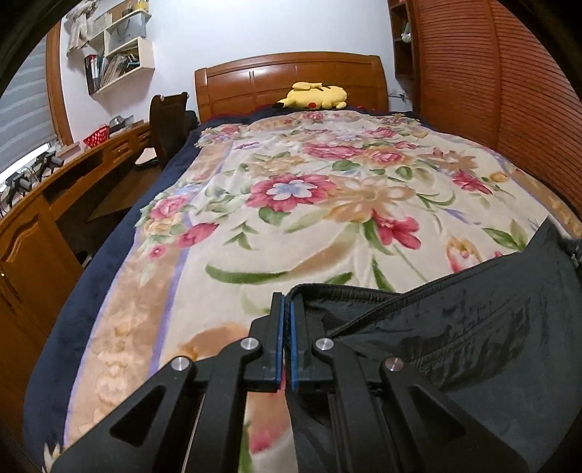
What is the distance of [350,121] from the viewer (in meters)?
1.140

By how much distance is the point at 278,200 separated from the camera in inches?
19.03

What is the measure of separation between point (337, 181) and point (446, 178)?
0.333 meters

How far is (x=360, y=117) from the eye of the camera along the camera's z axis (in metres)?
1.181

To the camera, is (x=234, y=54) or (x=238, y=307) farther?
(x=234, y=54)

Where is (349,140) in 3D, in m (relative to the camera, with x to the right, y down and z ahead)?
(0.257, -0.434, 0.864)

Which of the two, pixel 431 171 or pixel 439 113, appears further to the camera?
pixel 439 113

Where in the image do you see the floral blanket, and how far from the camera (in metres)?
[309, 189], 0.505 metres

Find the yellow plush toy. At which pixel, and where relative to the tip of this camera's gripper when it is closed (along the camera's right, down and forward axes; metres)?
[315,96], offset (0.168, -0.972, 1.090)

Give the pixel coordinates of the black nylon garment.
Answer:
(473,328)

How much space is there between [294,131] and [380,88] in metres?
1.040

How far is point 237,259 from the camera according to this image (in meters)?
0.347

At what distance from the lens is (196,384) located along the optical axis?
0.060 meters

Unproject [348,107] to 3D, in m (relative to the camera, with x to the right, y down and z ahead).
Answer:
(0.398, -0.904, 1.276)

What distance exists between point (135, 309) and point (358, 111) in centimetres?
156.8

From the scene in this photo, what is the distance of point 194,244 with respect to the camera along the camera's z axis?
393mm

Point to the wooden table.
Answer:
[73, 171]

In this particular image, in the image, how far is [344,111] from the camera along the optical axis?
123.8 centimetres

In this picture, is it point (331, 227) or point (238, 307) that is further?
point (331, 227)

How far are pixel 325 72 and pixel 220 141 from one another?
3.283ft

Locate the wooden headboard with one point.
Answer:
(255, 80)

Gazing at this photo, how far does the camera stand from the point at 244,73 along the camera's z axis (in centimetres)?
126.8
